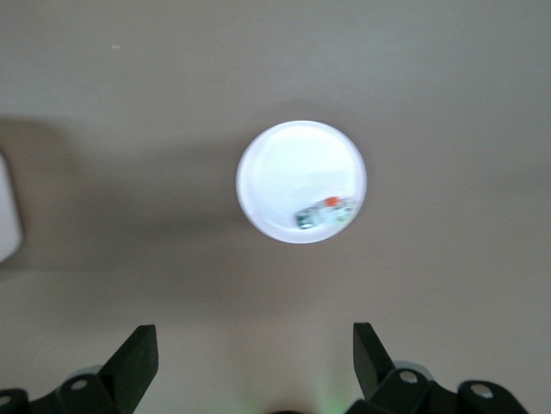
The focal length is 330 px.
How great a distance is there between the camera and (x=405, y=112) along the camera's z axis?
46.9 centimetres

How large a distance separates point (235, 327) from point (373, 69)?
1.548 feet

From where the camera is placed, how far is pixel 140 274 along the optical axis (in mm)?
566

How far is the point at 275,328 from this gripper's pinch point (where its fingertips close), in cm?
45.1

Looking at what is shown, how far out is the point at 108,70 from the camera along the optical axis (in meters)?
0.466

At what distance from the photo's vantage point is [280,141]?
1.585 feet

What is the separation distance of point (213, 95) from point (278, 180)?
0.153 meters

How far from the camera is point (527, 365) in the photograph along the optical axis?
59.4cm

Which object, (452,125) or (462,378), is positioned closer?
(452,125)

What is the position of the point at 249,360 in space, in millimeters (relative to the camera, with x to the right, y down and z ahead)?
(-52, 282, 614)

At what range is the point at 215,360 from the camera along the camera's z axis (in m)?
0.617

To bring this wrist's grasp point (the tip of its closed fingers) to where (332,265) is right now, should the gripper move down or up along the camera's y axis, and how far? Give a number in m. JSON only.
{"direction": "down", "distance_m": 0.033}

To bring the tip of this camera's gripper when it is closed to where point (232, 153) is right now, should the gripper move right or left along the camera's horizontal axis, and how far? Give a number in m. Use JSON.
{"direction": "left", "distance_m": 0.057}

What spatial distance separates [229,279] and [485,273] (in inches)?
16.66

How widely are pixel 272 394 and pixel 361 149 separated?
486 mm

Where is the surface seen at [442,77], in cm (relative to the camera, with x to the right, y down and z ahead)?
(22.7, -18.0, 45.3)

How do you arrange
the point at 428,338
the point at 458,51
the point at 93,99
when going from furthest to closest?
the point at 428,338 > the point at 93,99 > the point at 458,51

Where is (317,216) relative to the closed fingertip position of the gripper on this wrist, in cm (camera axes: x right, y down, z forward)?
(7.0, -4.7, 33.3)

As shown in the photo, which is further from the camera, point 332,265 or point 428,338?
point 428,338

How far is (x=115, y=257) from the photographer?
1.831 ft

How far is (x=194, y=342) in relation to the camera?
0.605 metres

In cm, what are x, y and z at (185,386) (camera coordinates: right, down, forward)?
(-17.8, 34.4, 63.9)

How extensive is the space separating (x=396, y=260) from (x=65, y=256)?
1.813ft

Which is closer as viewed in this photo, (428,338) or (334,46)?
(334,46)

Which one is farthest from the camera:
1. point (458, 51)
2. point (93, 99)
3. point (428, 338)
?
point (428, 338)

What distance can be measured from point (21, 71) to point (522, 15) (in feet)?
2.247

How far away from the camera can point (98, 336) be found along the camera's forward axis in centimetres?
61.0
